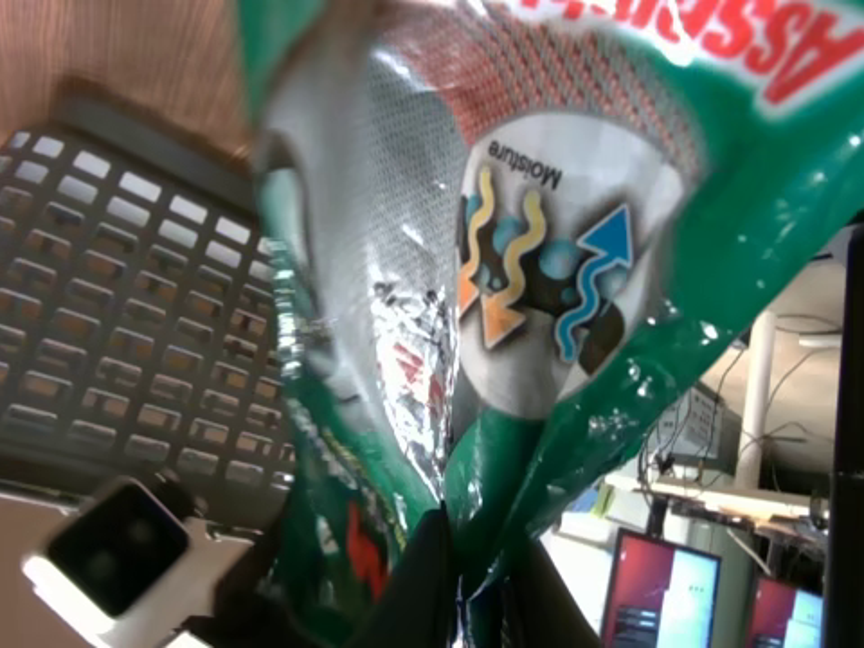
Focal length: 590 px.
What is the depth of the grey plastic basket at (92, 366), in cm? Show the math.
Real size ≈ 27.0 cm
Edges: (77, 493), (144, 127)
Size in the image = √((144 - 77)² + (493 - 127)²) = 372 px
Depth = focal length × real size / size in the image = 590 × 27.0 / 372 = 42.8 cm
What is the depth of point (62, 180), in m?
0.411
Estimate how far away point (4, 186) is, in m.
0.396
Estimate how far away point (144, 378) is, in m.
0.411
